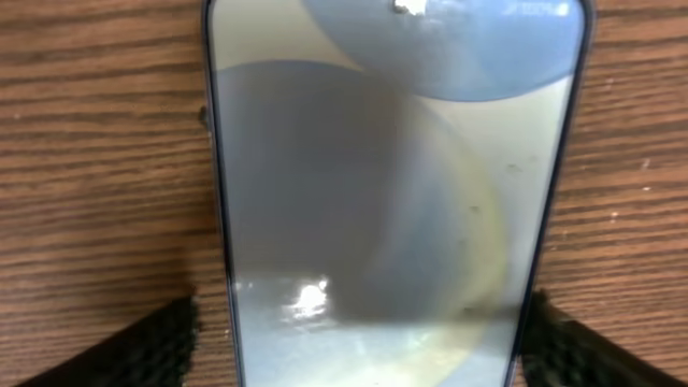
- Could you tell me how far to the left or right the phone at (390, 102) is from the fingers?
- Roughly 11 mm to the right.
